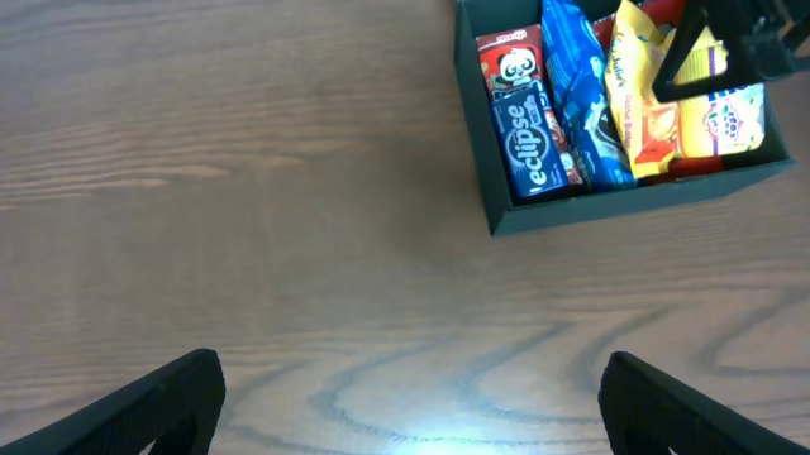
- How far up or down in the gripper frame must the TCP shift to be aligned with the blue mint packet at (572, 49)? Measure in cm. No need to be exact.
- Up 6 centimeters
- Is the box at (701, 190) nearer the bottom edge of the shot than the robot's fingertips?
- Nope
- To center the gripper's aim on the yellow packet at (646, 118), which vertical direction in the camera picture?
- Up
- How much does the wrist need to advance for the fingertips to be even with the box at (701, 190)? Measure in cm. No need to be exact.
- Approximately 21 centimeters
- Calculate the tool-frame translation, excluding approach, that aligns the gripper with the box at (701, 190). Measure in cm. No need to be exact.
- Right 22 centimeters / down 4 centimeters
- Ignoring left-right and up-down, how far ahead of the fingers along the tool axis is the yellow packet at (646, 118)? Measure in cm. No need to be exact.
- Approximately 22 centimeters
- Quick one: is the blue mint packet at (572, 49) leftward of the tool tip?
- Nope
